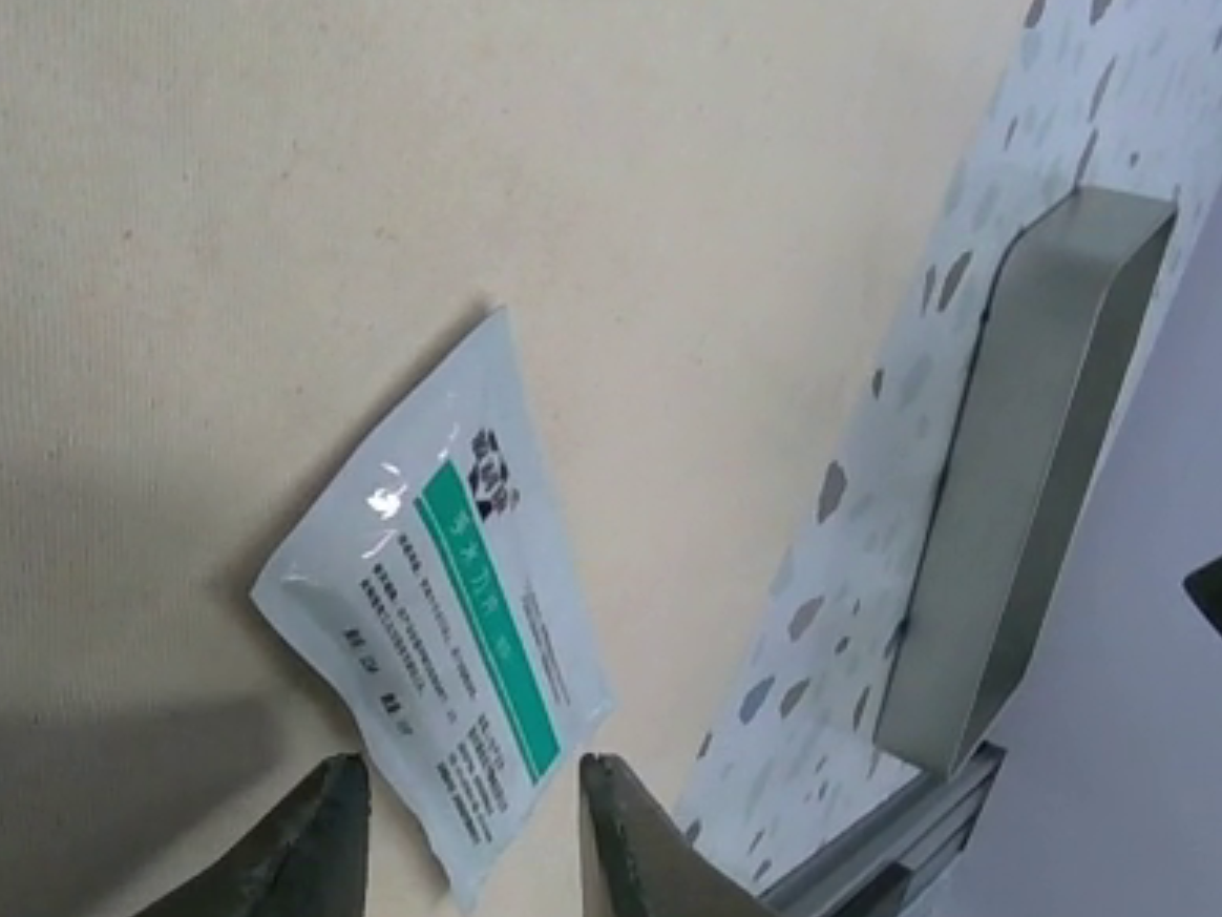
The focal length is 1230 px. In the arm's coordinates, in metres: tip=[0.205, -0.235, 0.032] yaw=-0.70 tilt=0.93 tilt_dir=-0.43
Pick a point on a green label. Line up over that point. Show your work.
Green label: at (442, 505)
Spot straight below the gripper: (355, 705)
Offset right in the picture ≈ 0.018 m
Offset up in the picture ≈ 0.023 m
Picture right, in the arm's axes = (cos(yaw), sin(yaw)) = (cos(-0.70), sin(-0.70)) = (0.765, -0.644)
Picture up, in the arm's axes = (-sin(yaw), cos(yaw)) = (0.644, 0.765)
Move = offset right · picture right + offset up · picture up = 0.018 · (0.765, -0.644) + 0.023 · (0.644, 0.765) = (0.029, 0.006) m
Goal = tip + move = (0.205, -0.235) + (0.029, 0.006) = (0.234, -0.229) m
Length of the move = √(0.029² + 0.006²) = 0.030 m
Lined up before moving (within 0.02 m)? 0.030 ≥ 0.02, so no
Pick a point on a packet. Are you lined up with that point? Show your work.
Packet: at (420, 584)
Spot straight below the gripper: (355, 705)
Offset right in the picture ≈ 0.012 m
Offset up in the picture ≈ 0.013 m
Picture right, in the arm's axes = (cos(yaw), sin(yaw)) = (cos(-0.70), sin(-0.70)) = (0.765, -0.644)
Picture up, in the arm's axes = (-sin(yaw), cos(yaw)) = (0.644, 0.765)
Move = offset right · picture right + offset up · picture up = 0.012 · (0.765, -0.644) + 0.013 · (0.644, 0.765) = (0.018, 0.002) m
Goal = tip + move = (0.205, -0.235) + (0.018, 0.002) = (0.223, -0.233) m
Length of the move = √(0.018² + 0.002²) = 0.018 m
Lined up (within 0.02 m)? 0.018 < 0.02, so yes
